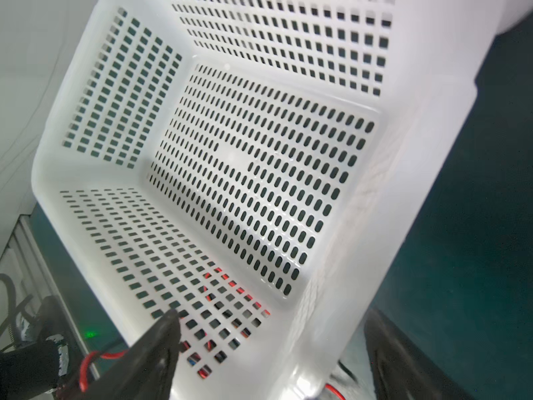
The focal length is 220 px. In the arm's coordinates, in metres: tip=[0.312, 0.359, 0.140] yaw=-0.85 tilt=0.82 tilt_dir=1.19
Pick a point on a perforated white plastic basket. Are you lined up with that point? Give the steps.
Perforated white plastic basket: pixel (251, 132)
Going straight down, the gripper lands at: (328, 284)
Gap right in the picture ≈ -0.076 m
Gap up in the picture ≈ 0.151 m
Picture right, in the arm's axes = (cos(yaw), sin(yaw)) = (cos(-0.85), sin(-0.85)) = (0.660, -0.751)
Picture up, in the arm's axes = (-sin(yaw), cos(yaw)) = (0.751, 0.660)
Move = gap right × picture right + gap up × picture up = -0.076 × (0.660, -0.751) + 0.151 × (0.751, 0.660) = (0.063, 0.157) m
Goal = tip + move = (0.312, 0.359) + (0.063, 0.157) = (0.375, 0.516) m
Length of the move = √(0.063² + 0.157²) = 0.169 m
Lined up (within 0.02 m)? 0.169 ≥ 0.02, so no
